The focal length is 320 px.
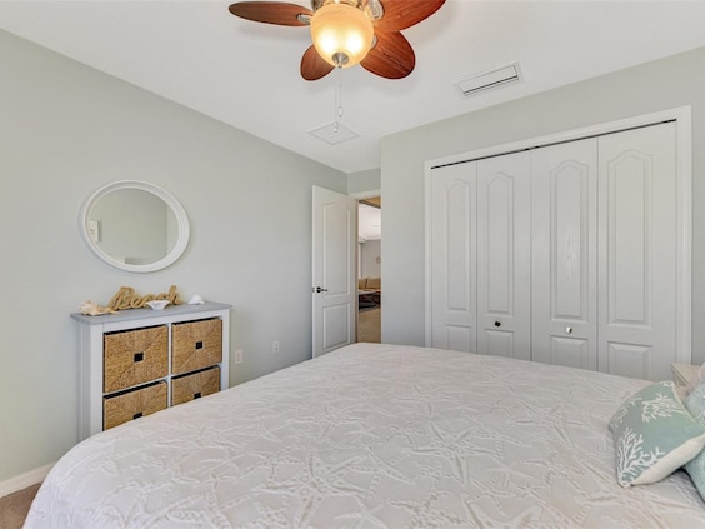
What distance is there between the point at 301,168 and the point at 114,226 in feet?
6.24

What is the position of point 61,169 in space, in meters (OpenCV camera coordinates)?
(-1.71, -0.56, 1.92)

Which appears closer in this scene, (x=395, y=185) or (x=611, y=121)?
(x=611, y=121)

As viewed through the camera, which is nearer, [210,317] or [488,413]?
[488,413]

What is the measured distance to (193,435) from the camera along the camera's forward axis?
939mm

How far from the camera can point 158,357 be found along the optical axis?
1996 millimetres

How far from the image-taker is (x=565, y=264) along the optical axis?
86.4 inches

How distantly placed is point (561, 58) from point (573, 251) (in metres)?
1.21

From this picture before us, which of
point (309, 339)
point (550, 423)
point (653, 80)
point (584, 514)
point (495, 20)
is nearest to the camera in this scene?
point (584, 514)

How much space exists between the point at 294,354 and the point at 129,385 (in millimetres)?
1711

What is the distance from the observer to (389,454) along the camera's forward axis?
2.80 feet

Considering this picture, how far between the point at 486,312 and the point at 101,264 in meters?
2.71

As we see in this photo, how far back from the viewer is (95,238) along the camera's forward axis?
2.05 meters

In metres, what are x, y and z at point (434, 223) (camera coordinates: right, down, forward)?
(0.71, -0.35, 2.75)

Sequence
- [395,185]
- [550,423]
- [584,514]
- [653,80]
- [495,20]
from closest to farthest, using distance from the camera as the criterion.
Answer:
[584,514] < [550,423] < [495,20] < [653,80] < [395,185]

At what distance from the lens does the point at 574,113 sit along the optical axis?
2.17m

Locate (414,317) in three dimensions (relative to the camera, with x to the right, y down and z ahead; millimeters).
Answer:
(555, 468, 2854)

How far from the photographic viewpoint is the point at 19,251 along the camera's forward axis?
5.79 feet

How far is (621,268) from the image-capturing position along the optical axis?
2018 mm

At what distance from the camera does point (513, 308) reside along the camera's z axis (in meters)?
2.40

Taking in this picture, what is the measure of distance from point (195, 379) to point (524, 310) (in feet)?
7.81

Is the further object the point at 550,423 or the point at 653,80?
the point at 653,80

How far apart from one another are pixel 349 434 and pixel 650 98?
2.59 m
